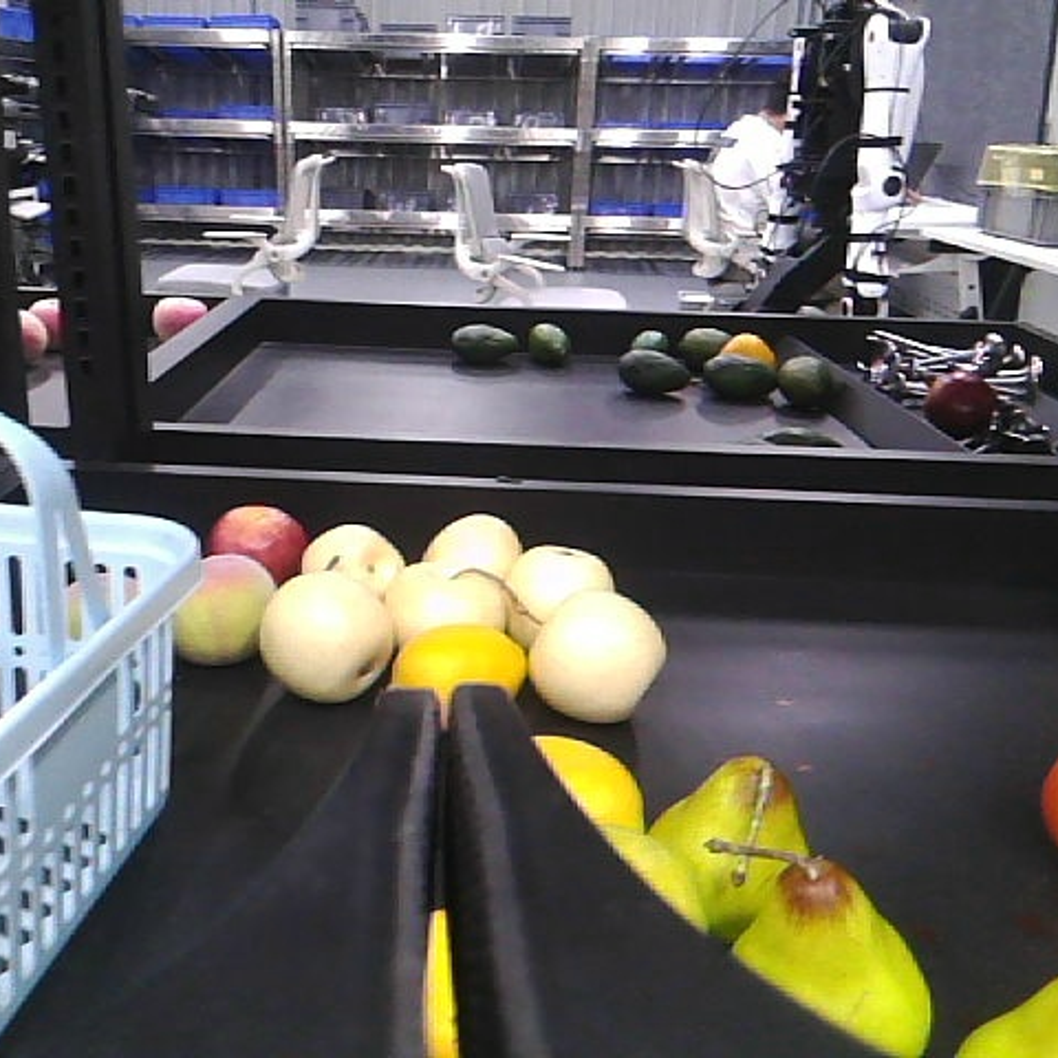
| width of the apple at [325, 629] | 8cm |
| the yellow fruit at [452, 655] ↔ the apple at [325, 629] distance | 8cm |
